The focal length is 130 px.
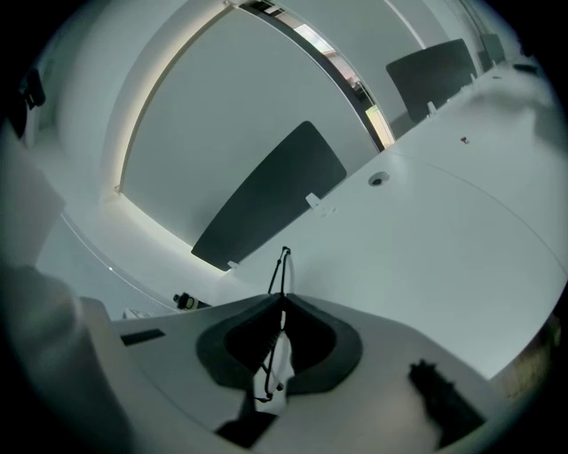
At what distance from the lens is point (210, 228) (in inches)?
21.51

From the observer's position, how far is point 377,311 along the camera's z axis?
0.576ft

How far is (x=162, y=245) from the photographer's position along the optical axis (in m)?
0.670

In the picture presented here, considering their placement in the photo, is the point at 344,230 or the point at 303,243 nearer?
the point at 344,230

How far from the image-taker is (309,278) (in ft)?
1.066

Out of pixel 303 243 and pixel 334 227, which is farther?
pixel 303 243

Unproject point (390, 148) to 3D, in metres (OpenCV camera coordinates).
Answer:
(0.380, -0.282, 0.370)

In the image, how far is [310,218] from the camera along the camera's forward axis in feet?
1.587

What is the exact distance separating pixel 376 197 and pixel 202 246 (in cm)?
73.9

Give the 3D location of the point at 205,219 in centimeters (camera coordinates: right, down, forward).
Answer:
(-45.4, -4.2, 70.6)

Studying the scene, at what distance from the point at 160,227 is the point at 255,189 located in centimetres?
77.1

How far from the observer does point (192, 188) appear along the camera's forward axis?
60.1cm

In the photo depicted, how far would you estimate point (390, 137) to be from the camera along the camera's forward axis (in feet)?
1.750

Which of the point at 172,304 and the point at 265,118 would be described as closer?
the point at 265,118

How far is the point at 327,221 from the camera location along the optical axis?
0.404m

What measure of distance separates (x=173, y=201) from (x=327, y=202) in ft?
2.619

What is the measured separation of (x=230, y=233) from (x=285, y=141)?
16.78 inches

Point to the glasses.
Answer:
[283, 267]
